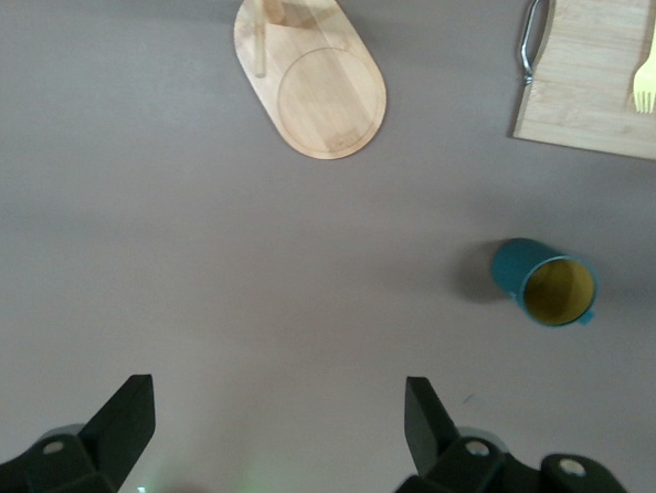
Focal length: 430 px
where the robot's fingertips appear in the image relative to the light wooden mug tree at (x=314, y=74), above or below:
below
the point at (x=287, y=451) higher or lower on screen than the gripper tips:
lower
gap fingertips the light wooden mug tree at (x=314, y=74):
42.6cm
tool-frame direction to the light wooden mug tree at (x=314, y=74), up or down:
up
